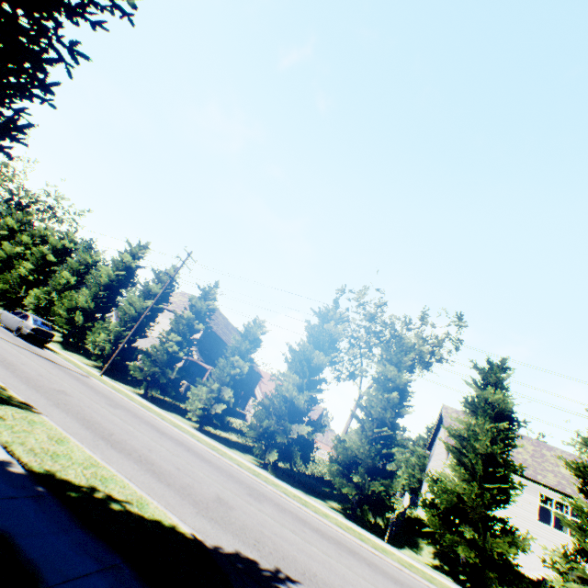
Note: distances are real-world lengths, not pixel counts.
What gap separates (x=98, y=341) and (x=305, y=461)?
1860cm

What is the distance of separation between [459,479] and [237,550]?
1507cm

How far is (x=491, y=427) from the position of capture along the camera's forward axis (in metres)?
16.1

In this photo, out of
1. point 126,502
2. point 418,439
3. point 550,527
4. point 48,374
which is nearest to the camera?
point 126,502

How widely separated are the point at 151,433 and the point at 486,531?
16715 mm

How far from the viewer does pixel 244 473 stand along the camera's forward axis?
13969mm

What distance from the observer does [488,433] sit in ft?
51.6

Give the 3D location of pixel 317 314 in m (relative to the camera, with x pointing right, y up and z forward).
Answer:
(1.84, -1.62, 23.03)

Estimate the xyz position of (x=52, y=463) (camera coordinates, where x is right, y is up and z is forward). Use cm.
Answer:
(-451, -317, 550)

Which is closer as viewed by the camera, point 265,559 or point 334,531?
point 265,559

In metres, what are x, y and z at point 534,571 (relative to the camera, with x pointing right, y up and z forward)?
(16.00, -18.51, 19.58)

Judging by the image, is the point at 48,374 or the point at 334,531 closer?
the point at 334,531

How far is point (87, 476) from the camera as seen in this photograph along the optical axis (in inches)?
224

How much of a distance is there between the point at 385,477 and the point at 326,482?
6473mm

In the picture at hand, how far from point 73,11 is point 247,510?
1180cm

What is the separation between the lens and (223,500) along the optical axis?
8.70 metres

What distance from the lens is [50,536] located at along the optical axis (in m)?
3.71

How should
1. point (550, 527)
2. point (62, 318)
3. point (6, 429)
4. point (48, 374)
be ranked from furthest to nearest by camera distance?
point (62, 318) > point (550, 527) > point (48, 374) > point (6, 429)

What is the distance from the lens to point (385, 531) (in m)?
17.1

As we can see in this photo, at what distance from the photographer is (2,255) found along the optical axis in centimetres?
3406

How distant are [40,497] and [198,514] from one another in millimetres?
3640

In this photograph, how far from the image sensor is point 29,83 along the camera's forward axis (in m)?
4.25

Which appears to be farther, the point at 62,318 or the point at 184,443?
the point at 62,318
